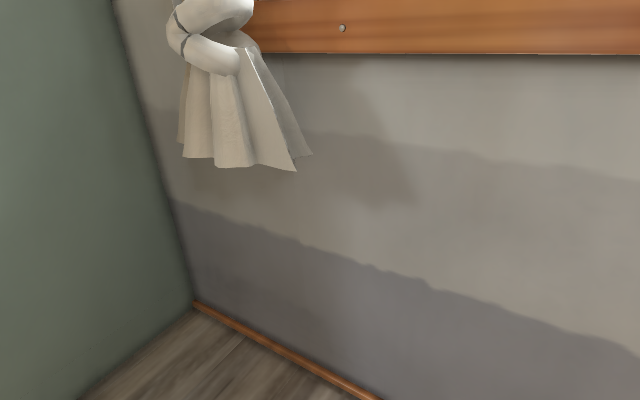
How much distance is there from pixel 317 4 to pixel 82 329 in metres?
0.832

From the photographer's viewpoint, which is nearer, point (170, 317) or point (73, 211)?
point (73, 211)

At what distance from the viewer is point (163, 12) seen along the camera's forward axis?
64.5 centimetres

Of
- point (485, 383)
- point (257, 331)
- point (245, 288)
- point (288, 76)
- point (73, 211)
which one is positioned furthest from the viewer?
point (257, 331)

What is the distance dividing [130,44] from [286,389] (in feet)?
2.693

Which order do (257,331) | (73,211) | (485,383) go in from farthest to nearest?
(257,331) > (73,211) > (485,383)

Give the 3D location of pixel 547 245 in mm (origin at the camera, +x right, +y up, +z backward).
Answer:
(283, -57, -446)

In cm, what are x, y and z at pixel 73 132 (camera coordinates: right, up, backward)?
(-48.5, 13.3, -70.4)

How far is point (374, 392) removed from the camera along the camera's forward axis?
0.775 m

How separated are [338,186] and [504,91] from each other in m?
0.277

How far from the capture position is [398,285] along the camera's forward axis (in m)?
0.609

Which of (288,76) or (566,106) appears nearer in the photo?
(566,106)

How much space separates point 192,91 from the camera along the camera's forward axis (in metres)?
0.490

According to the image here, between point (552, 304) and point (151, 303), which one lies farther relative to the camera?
point (151, 303)

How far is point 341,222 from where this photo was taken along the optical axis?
620 mm

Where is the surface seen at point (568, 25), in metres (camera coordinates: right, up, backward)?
(0.230, 0.162, -0.331)

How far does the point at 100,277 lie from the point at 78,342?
150 millimetres

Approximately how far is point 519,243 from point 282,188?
394 millimetres

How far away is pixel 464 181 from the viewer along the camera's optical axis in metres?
0.470

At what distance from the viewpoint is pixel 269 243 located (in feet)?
2.490

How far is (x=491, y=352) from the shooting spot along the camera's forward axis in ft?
1.839

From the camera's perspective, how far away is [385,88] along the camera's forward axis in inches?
18.74

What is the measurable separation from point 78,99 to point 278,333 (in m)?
0.674
